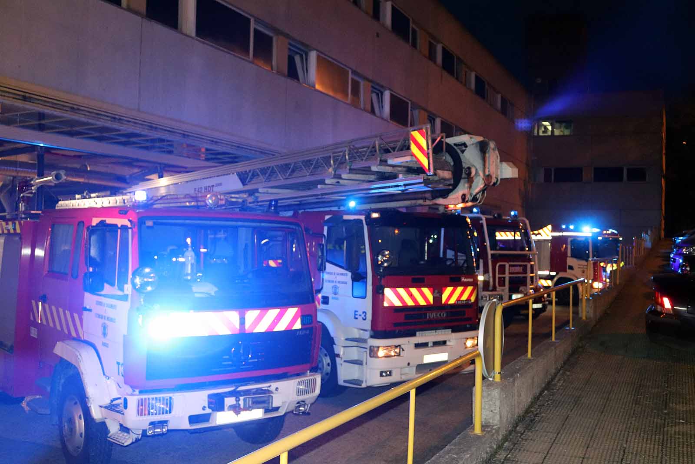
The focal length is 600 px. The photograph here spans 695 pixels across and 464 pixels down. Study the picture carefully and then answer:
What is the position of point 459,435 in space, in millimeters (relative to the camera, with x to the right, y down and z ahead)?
(976, 1770, 5227)

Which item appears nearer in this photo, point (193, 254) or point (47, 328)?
point (193, 254)

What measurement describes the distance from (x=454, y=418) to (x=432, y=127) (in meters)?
17.6

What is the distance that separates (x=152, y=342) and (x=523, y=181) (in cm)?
3557

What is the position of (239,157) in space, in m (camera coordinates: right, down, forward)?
(-2.72, -1.89, 15.20)

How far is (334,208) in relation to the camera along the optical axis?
962cm

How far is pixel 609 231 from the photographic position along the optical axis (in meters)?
18.1

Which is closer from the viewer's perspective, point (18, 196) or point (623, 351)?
point (18, 196)

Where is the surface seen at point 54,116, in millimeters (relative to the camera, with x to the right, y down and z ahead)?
(-5406, -2127, 11117)

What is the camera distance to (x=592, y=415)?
645 cm

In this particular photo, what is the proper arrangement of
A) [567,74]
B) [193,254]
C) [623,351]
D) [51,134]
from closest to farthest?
[193,254] → [623,351] → [51,134] → [567,74]

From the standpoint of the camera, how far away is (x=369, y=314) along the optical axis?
7602mm

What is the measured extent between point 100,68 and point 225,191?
3.64 metres

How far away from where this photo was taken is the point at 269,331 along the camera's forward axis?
18.2 feet

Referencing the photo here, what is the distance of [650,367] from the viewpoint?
863cm

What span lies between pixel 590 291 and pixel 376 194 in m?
7.37

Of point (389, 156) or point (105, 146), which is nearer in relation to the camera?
point (389, 156)

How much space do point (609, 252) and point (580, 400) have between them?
11569mm

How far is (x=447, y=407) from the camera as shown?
745 cm

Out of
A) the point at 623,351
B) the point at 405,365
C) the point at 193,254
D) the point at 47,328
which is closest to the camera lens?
the point at 193,254

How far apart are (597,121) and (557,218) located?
21.9 feet

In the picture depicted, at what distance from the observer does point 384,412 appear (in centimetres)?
727

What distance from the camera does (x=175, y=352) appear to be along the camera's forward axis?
16.3 ft
